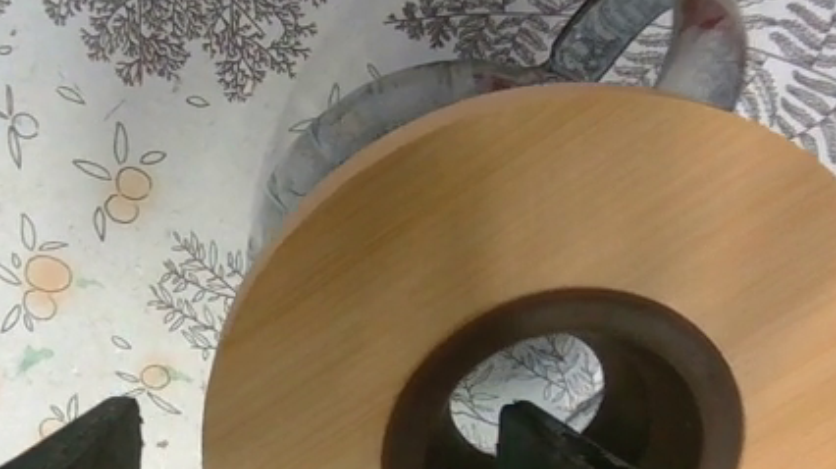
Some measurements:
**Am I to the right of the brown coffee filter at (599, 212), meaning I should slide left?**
no

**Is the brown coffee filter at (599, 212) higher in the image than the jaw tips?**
yes

